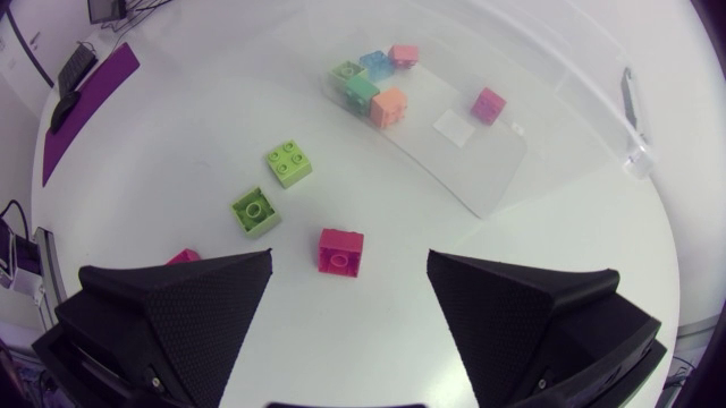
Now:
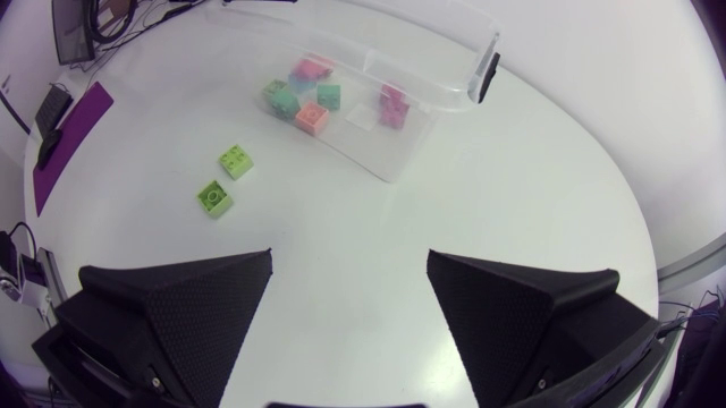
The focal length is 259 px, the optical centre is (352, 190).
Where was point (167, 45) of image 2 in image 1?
[211, 9]
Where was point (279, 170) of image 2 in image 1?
[347, 183]
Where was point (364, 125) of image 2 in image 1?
[456, 138]
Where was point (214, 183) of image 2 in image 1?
[258, 191]
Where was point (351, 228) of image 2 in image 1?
hidden
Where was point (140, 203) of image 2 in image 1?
[156, 196]
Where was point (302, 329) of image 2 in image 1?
[355, 389]
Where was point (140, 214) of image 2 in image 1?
[155, 211]
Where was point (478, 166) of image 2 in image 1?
[566, 208]
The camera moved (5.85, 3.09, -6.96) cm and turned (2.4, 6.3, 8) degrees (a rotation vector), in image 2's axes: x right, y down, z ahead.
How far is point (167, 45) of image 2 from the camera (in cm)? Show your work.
Match in image 1: (211, 9)
Lens distortion: too large to triangulate
Depth ≈ 45.3 cm
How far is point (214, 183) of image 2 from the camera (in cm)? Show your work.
Match in image 1: (258, 191)
Lens distortion: too large to triangulate
Depth ≈ 27.5 cm
